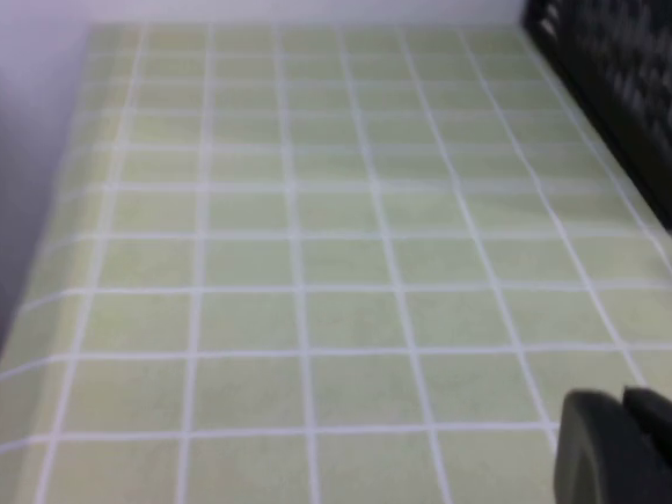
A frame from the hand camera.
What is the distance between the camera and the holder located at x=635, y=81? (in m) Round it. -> about 0.43 m
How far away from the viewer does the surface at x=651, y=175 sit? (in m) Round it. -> about 0.41 m
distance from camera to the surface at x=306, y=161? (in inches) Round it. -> about 17 in
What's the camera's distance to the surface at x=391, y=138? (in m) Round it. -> about 0.45 m
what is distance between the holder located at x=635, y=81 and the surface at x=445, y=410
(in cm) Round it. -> about 26 cm
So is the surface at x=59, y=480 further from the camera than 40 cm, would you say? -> no
